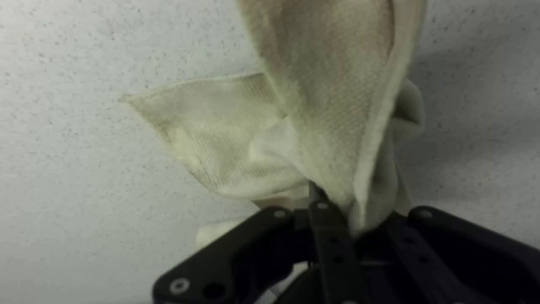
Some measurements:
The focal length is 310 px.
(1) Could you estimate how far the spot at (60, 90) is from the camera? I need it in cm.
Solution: 23.9 cm
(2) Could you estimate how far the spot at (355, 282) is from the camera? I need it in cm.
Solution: 7.7 cm
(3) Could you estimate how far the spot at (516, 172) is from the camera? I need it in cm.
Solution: 25.9 cm
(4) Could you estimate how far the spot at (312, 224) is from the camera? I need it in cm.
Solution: 11.0 cm
